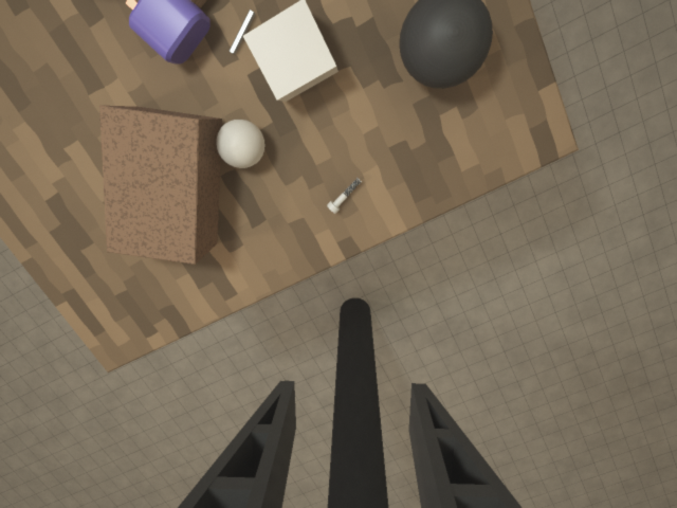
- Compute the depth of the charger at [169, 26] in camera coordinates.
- 30.5 cm
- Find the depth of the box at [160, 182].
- 32.0 cm
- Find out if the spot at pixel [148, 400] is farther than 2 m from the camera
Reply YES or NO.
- NO
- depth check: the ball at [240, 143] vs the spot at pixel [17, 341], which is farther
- the spot at pixel [17, 341]
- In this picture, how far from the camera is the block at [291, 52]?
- 30.2 cm
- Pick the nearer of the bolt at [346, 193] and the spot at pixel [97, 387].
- the bolt at [346, 193]
